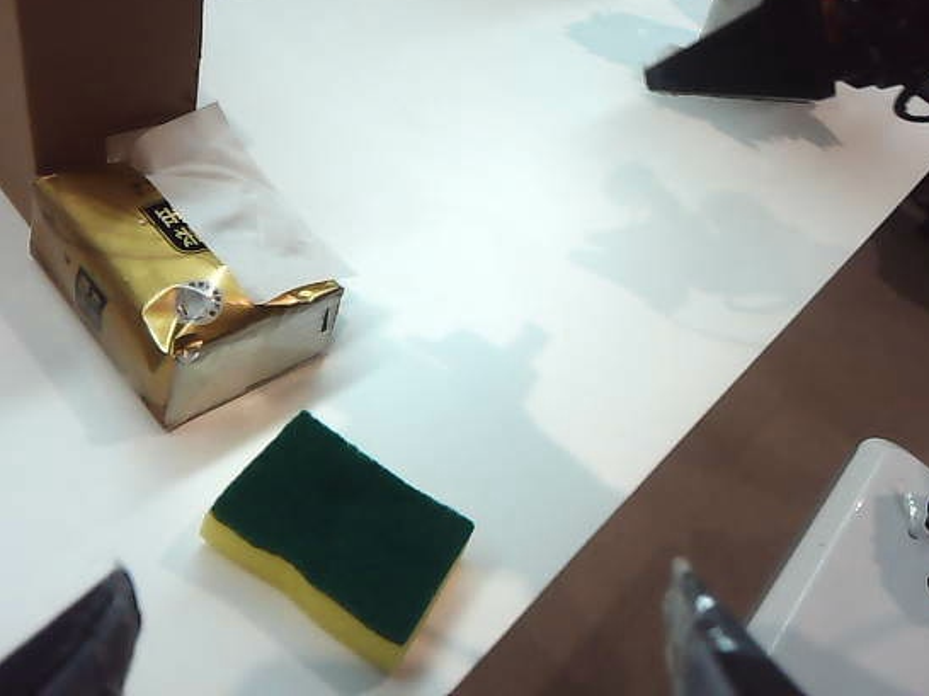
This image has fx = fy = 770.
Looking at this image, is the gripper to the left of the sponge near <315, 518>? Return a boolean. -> False
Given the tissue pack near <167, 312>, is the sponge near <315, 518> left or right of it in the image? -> right
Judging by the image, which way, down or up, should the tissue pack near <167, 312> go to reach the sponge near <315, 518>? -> down
